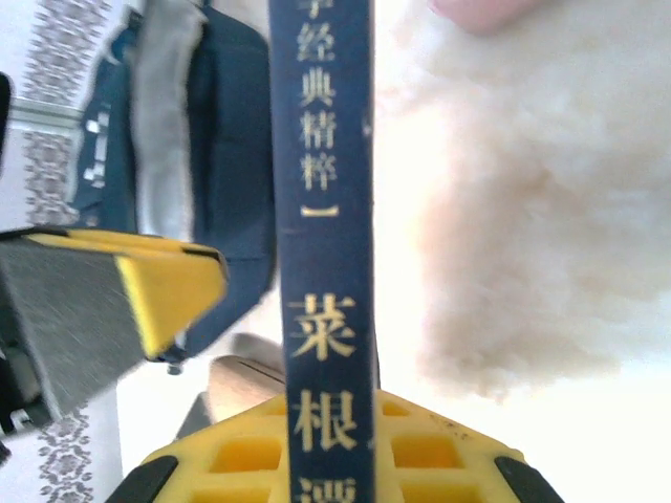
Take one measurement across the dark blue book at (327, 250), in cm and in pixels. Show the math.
Actual span ≈ 1.2 cm
Edge pixels: (279, 251), (371, 250)
Span in pixels = sqrt((371 - 279)^2 + (251 - 250)^2) = 92 px
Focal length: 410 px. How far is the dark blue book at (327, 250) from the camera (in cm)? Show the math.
Depth = focal length * actual span / span in pixels = 410 * 1.2 / 92 = 5.3 cm
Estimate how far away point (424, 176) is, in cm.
22.0
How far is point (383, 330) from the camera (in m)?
0.244
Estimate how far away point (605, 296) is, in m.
0.159
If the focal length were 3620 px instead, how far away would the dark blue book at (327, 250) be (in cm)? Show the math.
Depth = focal length * actual span / span in pixels = 3620 * 1.2 / 92 = 47.2 cm
